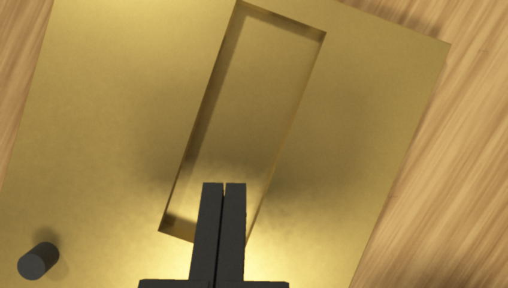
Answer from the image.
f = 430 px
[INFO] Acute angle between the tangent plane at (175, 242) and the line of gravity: 90 degrees
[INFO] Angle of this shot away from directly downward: 9 degrees
